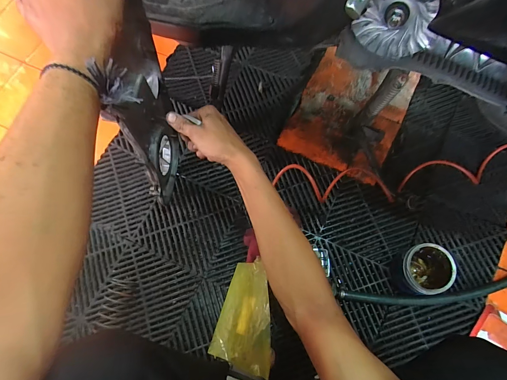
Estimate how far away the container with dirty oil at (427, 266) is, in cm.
58.0
